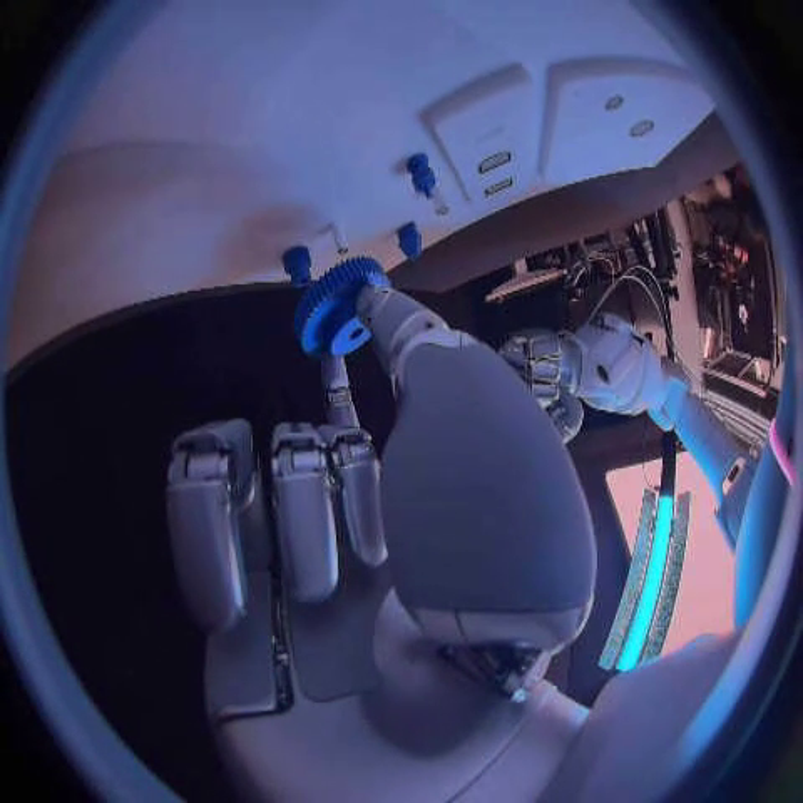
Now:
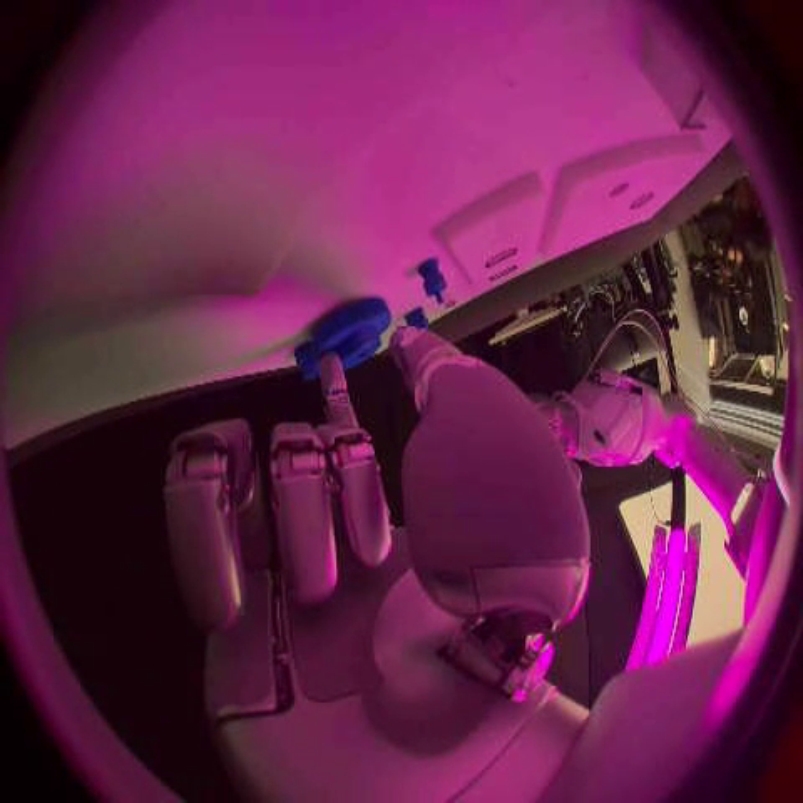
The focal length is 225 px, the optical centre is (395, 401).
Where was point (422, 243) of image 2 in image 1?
[409, 131]
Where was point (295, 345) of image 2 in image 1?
[278, 254]
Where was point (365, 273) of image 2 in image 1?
[350, 162]
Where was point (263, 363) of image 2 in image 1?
[245, 277]
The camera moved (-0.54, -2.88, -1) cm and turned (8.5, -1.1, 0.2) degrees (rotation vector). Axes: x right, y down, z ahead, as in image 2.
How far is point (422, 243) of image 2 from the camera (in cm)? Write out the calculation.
In image 1: (409, 131)
Lens distortion: too large to triangulate
Depth by eye ≈ 10.6 cm
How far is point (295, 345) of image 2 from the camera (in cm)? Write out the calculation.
In image 1: (278, 254)
Lens distortion: too large to triangulate
Depth by eye ≈ 15.9 cm
